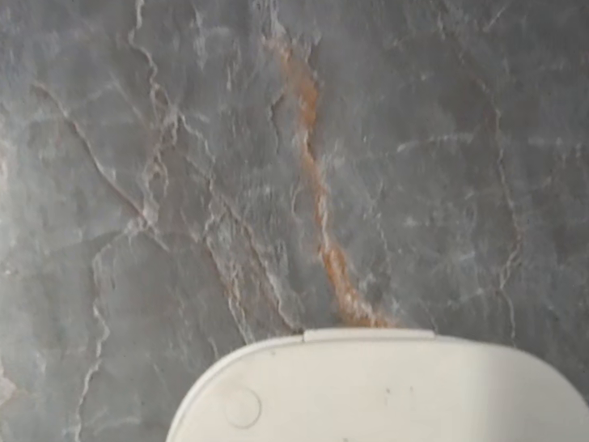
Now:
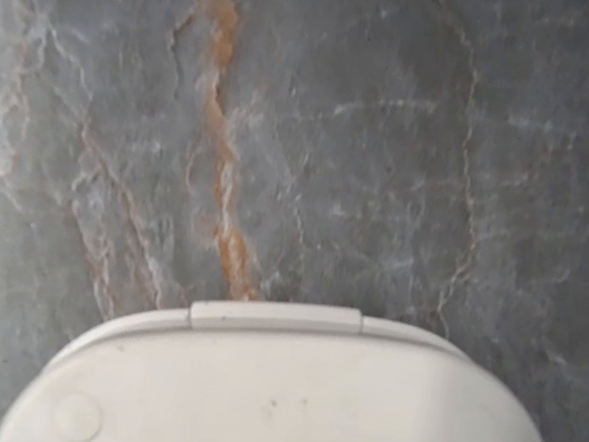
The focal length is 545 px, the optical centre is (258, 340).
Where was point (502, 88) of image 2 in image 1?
[519, 119]
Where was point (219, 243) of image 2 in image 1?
[323, 256]
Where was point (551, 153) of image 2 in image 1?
[565, 161]
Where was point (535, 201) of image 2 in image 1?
[560, 197]
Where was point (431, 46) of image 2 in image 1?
[462, 96]
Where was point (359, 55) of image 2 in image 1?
[410, 108]
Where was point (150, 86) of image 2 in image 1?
[257, 147]
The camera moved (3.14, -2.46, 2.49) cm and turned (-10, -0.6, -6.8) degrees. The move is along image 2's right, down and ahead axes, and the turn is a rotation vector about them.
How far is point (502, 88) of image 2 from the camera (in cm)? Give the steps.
Same point in image 1: (519, 119)
Lens distortion: small, but non-square pixels can throw off triangulation
Depth by eye ≈ 11.8 cm
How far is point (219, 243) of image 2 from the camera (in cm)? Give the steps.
Same point in image 1: (323, 256)
Lens distortion: small, but non-square pixels can throw off triangulation
Depth by eye ≈ 11.7 cm
